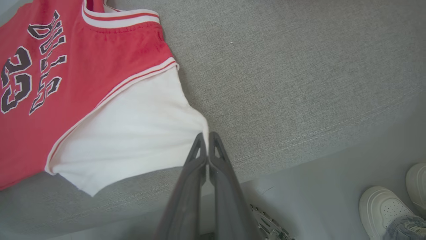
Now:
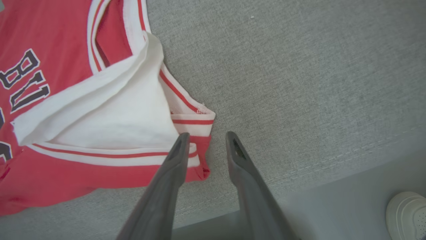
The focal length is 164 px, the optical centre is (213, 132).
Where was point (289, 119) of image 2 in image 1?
[256, 112]
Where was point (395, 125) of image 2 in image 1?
[329, 117]
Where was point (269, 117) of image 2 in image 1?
[242, 111]
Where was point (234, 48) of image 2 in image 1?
[219, 63]
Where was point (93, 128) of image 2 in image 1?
[115, 118]
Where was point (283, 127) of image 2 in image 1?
[251, 118]
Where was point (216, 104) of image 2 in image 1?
[206, 101]
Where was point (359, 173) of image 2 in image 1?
[307, 152]
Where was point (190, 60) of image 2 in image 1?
[188, 70]
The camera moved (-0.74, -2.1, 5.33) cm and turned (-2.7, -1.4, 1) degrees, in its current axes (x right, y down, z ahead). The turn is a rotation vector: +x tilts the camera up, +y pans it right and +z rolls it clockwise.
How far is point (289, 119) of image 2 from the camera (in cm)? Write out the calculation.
Match in image 1: (256, 112)
Lens distortion: small
With the camera's turn undone = (256, 112) rotated by (2.7, 1.4, -1) degrees = (260, 103)
Disparity in x = 260 − 289 = -29 px
Pixels from centre = 260 − 213 = 47 px
Depth = (focal length × move right − pixels from centre × move ahead) ÷ disparity = (164 × (-0.74) − 47 × 5.33) ÷ (-29) = (-121.36 − 250.51) ÷ (-29) = -371.87 ÷ (-29) = 12.8 cm
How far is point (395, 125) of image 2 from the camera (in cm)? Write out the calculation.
Match in image 1: (329, 117)
Lens distortion: too large to triangulate
Depth by eye ≈ 11.5 cm
